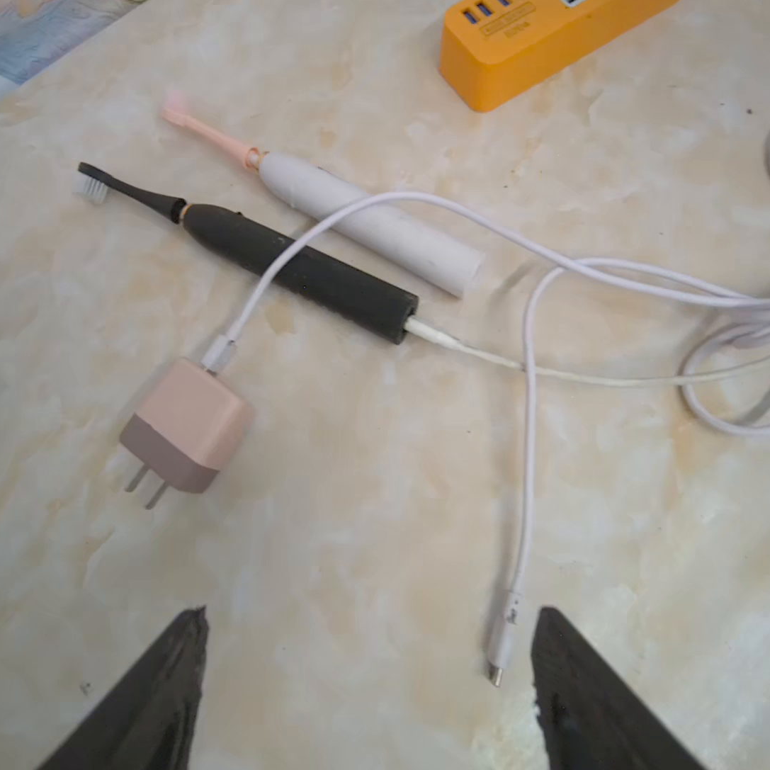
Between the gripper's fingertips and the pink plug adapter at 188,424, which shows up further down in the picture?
the gripper's fingertips
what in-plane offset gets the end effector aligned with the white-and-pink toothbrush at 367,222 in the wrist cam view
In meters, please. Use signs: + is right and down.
[-0.002, -0.040]
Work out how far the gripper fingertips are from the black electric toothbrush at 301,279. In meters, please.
0.171
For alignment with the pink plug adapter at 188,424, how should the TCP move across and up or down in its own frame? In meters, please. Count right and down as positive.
[-0.080, +0.027]
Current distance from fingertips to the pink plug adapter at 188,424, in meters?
0.142
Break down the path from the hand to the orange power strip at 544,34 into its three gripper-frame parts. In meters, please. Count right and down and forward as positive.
[+0.095, -0.123, +0.246]
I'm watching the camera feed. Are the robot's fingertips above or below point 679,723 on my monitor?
above
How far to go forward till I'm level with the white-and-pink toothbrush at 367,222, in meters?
0.188
